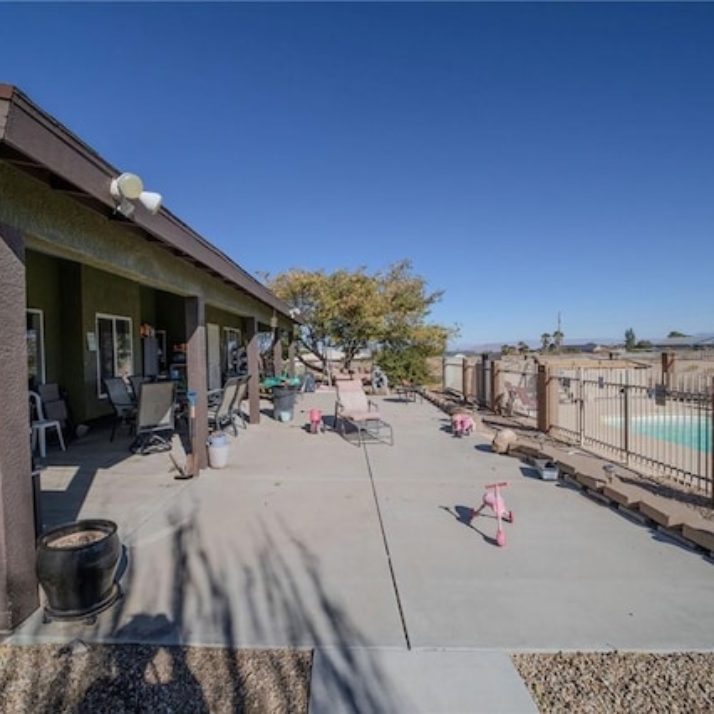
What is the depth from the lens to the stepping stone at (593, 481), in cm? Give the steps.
Edges: (575, 474), (606, 484)
True size parallel to the image plane ≈ 38.7 cm
Apparent size = √((606 − 575)² + (484 − 474)²) = 33 px
Focal length ≈ 460 px
Distance from the camera = focal length × true size ÷ apparent size = 460 × 38.7 ÷ 33 = 539.5 cm
